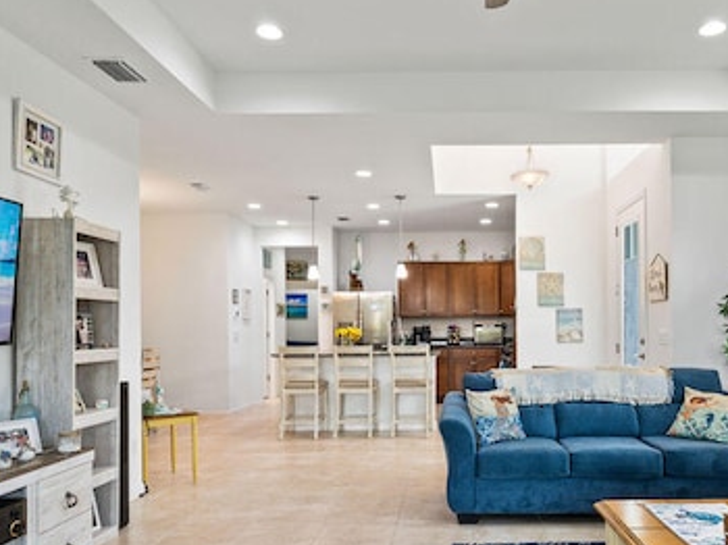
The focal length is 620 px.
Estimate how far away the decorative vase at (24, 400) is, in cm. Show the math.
Edges: (24, 379), (24, 419)
Real span ≈ 20.5 cm
Apparent span = 419 − 379 = 40 px
Depth = focal length × real span ÷ apparent span = 620 × 20.5 ÷ 40 = 317.8 cm
